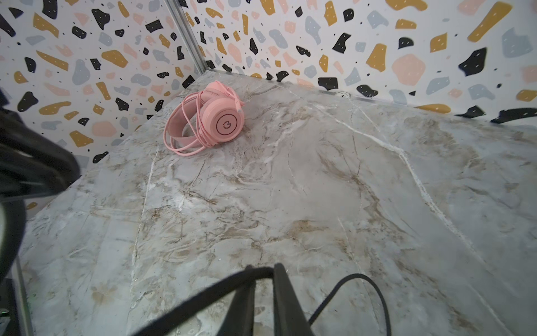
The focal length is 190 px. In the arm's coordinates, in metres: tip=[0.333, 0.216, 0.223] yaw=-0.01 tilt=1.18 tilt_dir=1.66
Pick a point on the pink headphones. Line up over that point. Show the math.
Pink headphones: pixel (215, 104)
Spot straight below the gripper: (262, 273)
Gap right in the picture: about -0.124 m
Gap up in the picture: about 0.330 m
Picture right, in the arm's axes = (cos(yaw), sin(yaw)) = (cos(-0.01), sin(-0.01)) = (1.000, -0.010)
Picture up, in the arm's axes = (-sin(yaw), cos(yaw)) = (0.010, 1.000)
Move = gap right * picture right + gap up * picture up = -0.124 * (1.000, -0.010) + 0.330 * (0.010, 1.000) = (-0.121, 0.331) m
New position = tip + move = (0.333, 0.216) + (-0.121, 0.331) = (0.212, 0.547) m
Length of the move = sqrt((-0.121)^2 + 0.331^2) = 0.352 m
Already lined up (within 0.02 m)? 0.352 >= 0.02, so no
